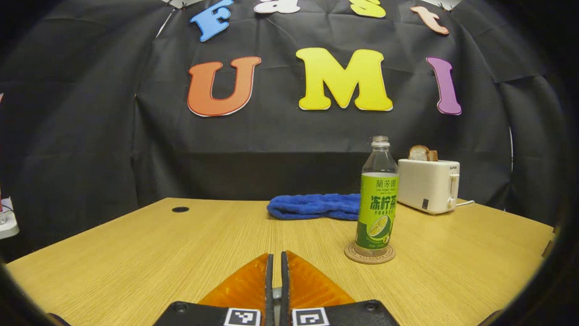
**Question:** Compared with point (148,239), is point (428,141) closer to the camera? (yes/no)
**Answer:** no

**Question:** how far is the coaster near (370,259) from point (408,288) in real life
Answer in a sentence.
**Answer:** A string stretched from point (408,288) to the coaster near (370,259) would measure 87 millimetres.

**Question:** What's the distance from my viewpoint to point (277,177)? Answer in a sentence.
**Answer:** The distance between the camera and point (277,177) comes out to 641 millimetres.

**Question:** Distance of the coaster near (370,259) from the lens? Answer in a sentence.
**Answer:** The coaster near (370,259) lies at roughly 245 millimetres from the camera.

